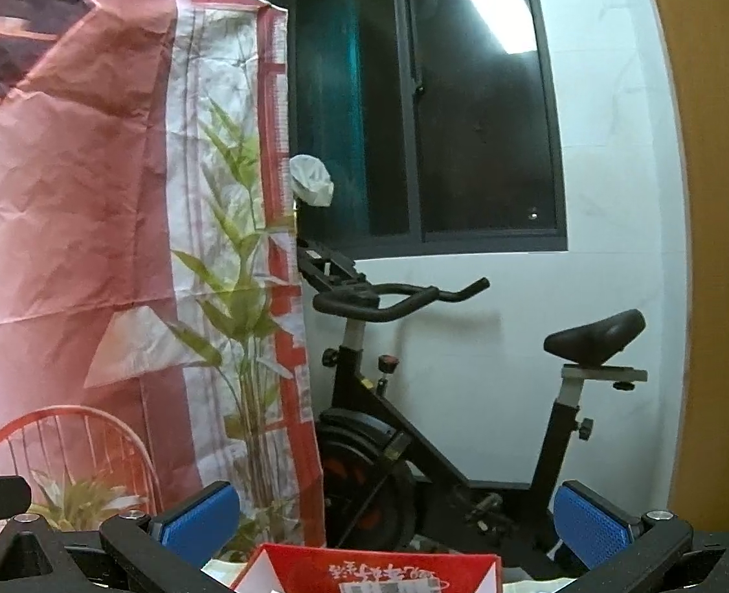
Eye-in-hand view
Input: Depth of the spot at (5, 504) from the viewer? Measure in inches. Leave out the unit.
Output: 6.0
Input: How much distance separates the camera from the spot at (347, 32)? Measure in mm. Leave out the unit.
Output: 1799
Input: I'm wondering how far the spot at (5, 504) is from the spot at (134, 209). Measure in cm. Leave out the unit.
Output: 74.7
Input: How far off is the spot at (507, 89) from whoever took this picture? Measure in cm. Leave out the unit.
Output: 145.6
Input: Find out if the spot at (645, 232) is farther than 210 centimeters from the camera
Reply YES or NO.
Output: NO
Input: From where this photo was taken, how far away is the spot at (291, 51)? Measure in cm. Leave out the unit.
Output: 194.2
